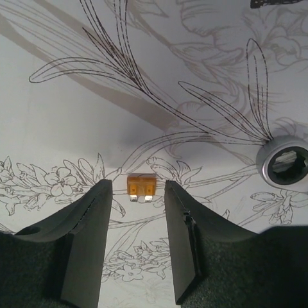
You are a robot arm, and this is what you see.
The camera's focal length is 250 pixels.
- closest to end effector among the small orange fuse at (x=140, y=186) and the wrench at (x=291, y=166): The small orange fuse
